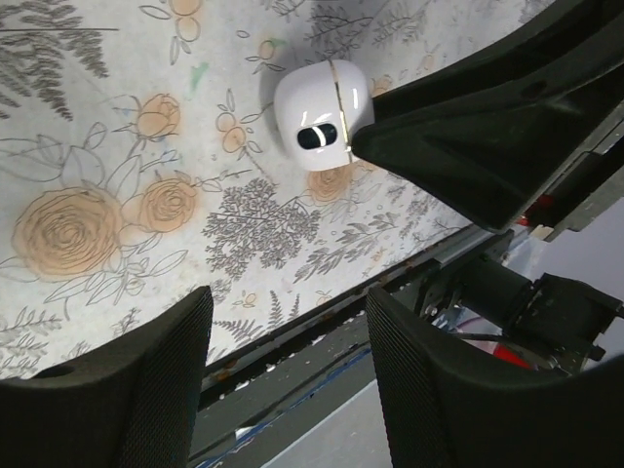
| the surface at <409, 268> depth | 0.402 m. |
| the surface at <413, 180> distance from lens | 0.198 m. |
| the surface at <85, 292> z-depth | 0.175 m. |
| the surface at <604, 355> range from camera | 0.390 m. |
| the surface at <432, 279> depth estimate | 0.431 m. |
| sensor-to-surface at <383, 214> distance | 0.319 m. |
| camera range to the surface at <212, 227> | 0.209 m. |
